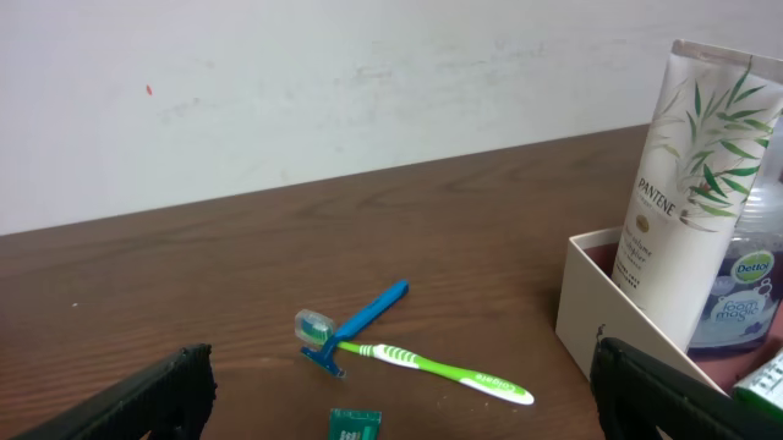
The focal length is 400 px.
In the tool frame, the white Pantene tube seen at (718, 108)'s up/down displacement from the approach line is 4 cm up.
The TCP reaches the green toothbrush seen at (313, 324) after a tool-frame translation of 7 cm left, 14 cm down and 18 cm forward.
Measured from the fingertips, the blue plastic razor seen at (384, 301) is 26 cm away.
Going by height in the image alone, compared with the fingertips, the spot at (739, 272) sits higher.
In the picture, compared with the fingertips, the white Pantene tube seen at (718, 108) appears higher.
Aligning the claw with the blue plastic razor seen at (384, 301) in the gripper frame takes 1 cm left and 15 cm down.
